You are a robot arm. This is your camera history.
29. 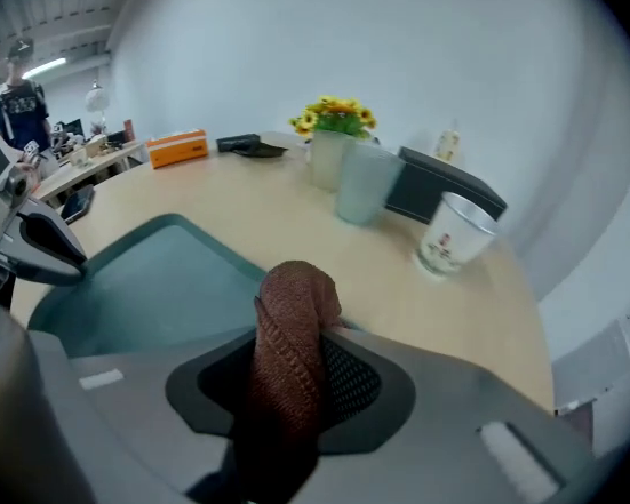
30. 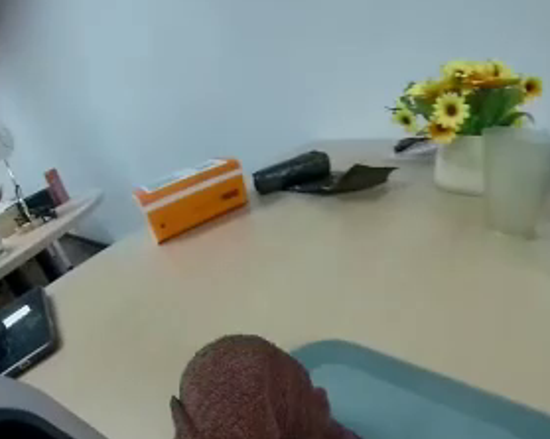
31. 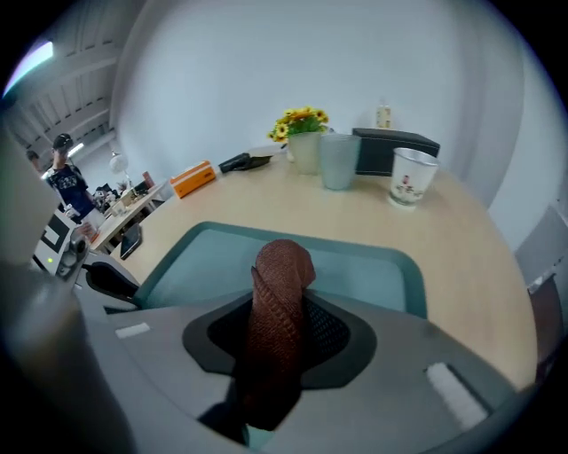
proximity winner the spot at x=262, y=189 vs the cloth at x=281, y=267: the cloth at x=281, y=267
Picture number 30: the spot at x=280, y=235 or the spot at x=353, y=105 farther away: the spot at x=353, y=105
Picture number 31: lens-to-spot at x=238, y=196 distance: 313 millimeters
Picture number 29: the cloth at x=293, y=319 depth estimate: 89 millimeters
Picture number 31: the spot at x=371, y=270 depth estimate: 126 millimeters
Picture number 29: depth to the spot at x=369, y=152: 190 millimeters
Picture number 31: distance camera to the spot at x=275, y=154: 551 millimeters
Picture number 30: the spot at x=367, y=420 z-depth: 131 millimeters
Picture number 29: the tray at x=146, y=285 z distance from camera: 123 millimeters
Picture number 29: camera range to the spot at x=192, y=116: 868 millimeters
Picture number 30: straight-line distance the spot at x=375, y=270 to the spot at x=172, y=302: 193 millimeters
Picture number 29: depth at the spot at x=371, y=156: 177 millimeters
